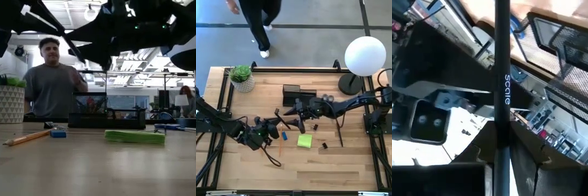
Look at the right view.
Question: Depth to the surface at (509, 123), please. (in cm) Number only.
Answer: 10.0

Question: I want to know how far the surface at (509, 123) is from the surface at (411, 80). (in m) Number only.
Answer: 0.082

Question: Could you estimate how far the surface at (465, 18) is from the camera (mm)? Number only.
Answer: 635

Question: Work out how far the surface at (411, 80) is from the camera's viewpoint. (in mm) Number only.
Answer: 133

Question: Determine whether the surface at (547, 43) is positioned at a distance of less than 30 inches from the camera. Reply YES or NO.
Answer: YES.

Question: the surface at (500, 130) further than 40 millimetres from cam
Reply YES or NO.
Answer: YES.

